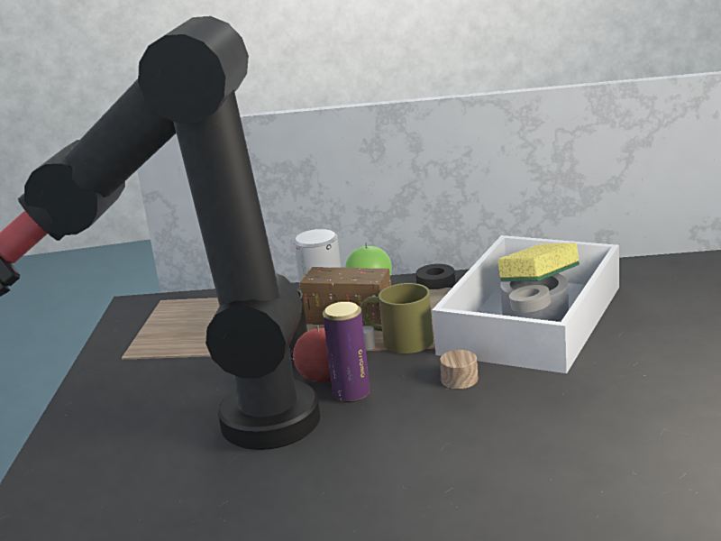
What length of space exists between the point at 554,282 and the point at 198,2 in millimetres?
2670

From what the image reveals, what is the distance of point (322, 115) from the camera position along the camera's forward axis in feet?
6.859

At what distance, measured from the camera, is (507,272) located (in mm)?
1625

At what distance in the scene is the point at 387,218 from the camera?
217.2 centimetres

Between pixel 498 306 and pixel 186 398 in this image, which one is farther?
pixel 498 306

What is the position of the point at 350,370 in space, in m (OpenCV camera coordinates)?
(-0.014, 0.137, 1.439)

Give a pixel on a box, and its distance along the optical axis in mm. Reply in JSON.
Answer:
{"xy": [342, 288], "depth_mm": 1657}

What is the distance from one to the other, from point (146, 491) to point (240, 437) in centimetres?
13.9

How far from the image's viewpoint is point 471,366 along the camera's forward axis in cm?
145.9

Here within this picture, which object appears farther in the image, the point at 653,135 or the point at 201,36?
the point at 653,135

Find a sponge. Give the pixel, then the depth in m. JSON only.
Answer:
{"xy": [538, 261], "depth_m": 1.587}

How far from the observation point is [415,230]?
7.151 ft

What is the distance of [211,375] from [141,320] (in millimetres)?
268

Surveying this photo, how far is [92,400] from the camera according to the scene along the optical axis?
154.4 centimetres

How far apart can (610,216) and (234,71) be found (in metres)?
1.144

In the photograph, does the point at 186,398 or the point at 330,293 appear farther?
the point at 330,293

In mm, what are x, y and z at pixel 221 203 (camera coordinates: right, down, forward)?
(-169, -81, 1267)

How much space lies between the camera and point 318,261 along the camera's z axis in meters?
1.735

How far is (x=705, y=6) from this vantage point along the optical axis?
415.2 centimetres
